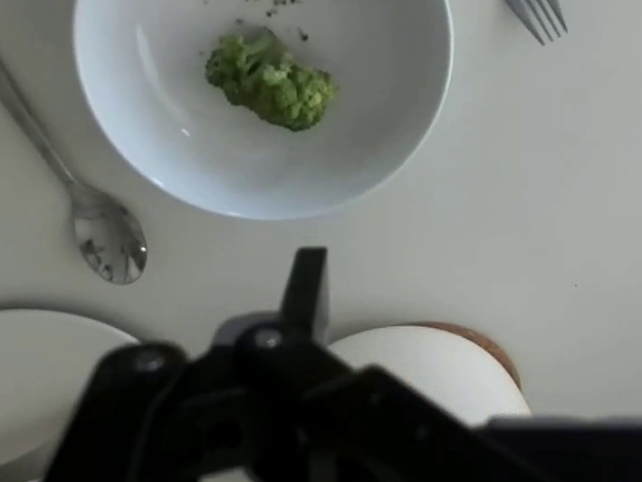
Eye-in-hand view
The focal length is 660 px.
To shift a zoomed-in viewing window from the broccoli near column 264, row 81 over to the spoon near column 108, row 231, would the window move left or right?
a: left
b: right
Answer:
a
Does the spoon near column 108, row 231 appear somewhere other than right of the photo's centre?
a: no
b: yes
Answer:
b
In a top-to-bottom list of what's in the photo, would the broccoli near column 264, row 81 be placed after the spoon near column 108, row 231?
a: no
b: yes
Answer:
a
